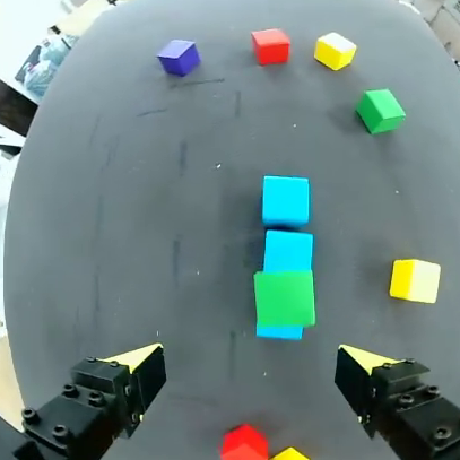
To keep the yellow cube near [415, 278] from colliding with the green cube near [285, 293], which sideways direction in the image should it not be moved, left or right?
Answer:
Left
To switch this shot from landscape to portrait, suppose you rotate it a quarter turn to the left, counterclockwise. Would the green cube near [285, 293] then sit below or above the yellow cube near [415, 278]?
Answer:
Below
